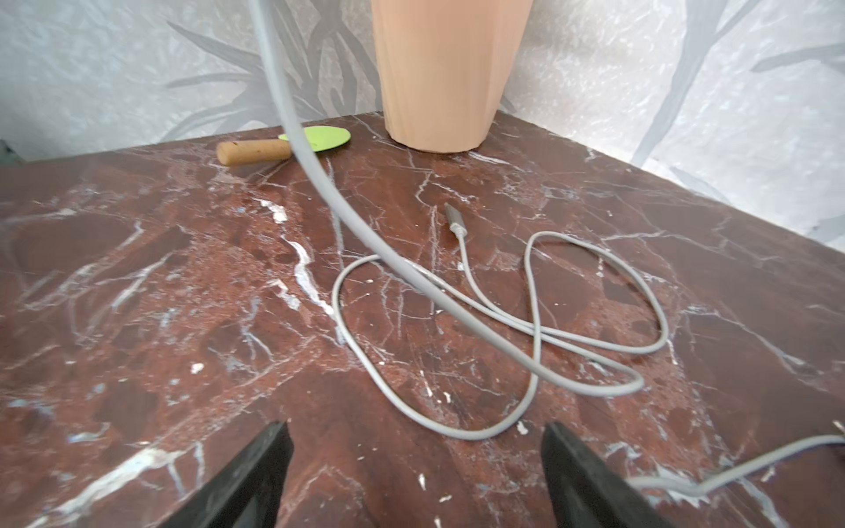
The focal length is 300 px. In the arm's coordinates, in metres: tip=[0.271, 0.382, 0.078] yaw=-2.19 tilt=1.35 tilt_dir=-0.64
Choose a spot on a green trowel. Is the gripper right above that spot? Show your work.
Green trowel: at (320, 137)
Where the gripper would land: (399, 503)
Gap right in the picture ≈ -0.118 m
Gap up in the picture ≈ 0.390 m
Picture right, in the arm's axes = (cos(yaw), sin(yaw)) = (cos(-2.19), sin(-2.19)) = (-0.580, -0.814)
Picture up, in the arm's axes = (-sin(yaw), cos(yaw)) = (0.814, -0.580)
Move = gap right × picture right + gap up × picture up = -0.118 × (-0.580, -0.814) + 0.390 × (0.814, -0.580) = (0.386, -0.130) m
Goal = tip + move = (0.271, 0.382) + (0.386, -0.130) = (0.657, 0.252) m
Length of the move = √(0.386² + (-0.130)²) = 0.407 m
Lined up (within 0.02 m)? 0.407 ≥ 0.02, so no
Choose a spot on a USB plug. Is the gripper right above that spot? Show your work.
USB plug: at (454, 219)
Where the gripper would land: (399, 503)
Gap right in the picture ≈ 0.049 m
Gap up in the picture ≈ 0.204 m
Picture right, in the arm's axes = (cos(yaw), sin(yaw)) = (cos(-2.19), sin(-2.19)) = (-0.580, -0.814)
Picture up, in the arm's axes = (-sin(yaw), cos(yaw)) = (0.814, -0.580)
Move = gap right × picture right + gap up × picture up = 0.049 × (-0.580, -0.814) + 0.204 × (0.814, -0.580) = (0.138, -0.158) m
Goal = tip + move = (0.271, 0.382) + (0.138, -0.158) = (0.409, 0.224) m
Length of the move = √(0.138² + (-0.158)²) = 0.210 m
Lined up (within 0.02 m)? 0.210 ≥ 0.02, so no
